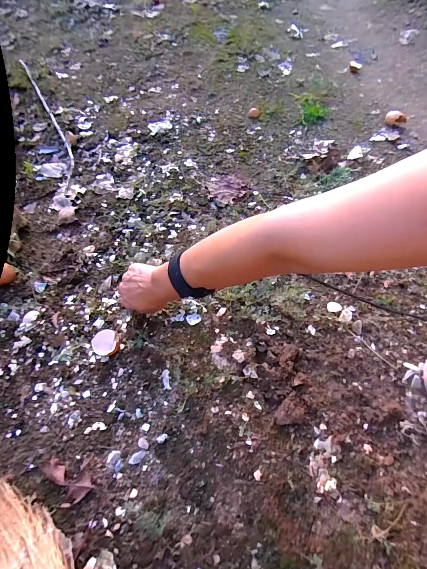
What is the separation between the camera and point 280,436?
447 millimetres

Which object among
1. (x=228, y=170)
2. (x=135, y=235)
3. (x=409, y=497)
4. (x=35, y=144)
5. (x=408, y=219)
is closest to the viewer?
(x=408, y=219)

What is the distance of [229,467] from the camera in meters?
0.426

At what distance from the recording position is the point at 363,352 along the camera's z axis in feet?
1.655

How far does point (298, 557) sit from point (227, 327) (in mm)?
327

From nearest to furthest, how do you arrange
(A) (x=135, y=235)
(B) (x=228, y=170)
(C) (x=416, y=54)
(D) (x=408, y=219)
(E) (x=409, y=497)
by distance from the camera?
(D) (x=408, y=219), (E) (x=409, y=497), (A) (x=135, y=235), (B) (x=228, y=170), (C) (x=416, y=54)

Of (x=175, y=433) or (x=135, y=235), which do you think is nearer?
(x=175, y=433)

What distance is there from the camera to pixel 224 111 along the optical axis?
1006mm

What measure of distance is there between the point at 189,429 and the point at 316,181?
2.136 ft

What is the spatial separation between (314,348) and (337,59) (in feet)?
4.414

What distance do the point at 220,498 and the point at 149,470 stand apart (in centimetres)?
11.0

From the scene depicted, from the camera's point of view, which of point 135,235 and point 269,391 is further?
point 135,235

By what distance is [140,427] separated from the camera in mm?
465

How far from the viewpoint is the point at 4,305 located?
60.7cm

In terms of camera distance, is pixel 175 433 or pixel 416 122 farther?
pixel 416 122

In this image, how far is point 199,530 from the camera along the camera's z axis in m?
0.389

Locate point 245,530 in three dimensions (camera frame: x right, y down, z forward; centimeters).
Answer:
(4.3, 32.9, 39.1)

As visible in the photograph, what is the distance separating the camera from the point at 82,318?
569mm

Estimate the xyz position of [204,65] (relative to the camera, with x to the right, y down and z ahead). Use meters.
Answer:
(-0.037, -0.908, 1.212)

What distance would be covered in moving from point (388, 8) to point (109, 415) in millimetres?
2260

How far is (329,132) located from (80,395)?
38.54 inches

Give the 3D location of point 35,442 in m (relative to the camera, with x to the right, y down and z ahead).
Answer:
(-0.280, 0.249, 0.462)

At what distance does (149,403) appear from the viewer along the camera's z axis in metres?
0.485
